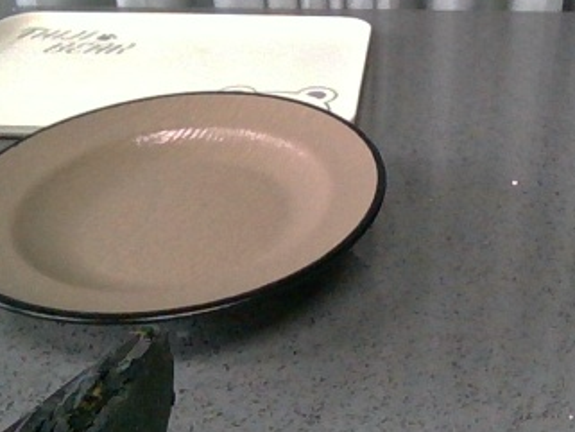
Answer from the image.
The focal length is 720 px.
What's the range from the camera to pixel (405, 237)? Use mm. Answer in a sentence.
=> The distance between the lens and pixel (405, 237) is 411 millimeters.
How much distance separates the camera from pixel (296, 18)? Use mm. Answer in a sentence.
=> The estimated depth of pixel (296, 18) from the camera is 745 millimeters.
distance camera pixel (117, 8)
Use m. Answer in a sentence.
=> In camera coordinates, pixel (117, 8) has a depth of 0.821 meters.
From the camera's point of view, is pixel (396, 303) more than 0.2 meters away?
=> Yes.
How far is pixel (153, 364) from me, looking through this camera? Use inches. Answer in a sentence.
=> The camera sees pixel (153, 364) at a depth of 3.8 inches.
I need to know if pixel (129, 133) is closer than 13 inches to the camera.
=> No.
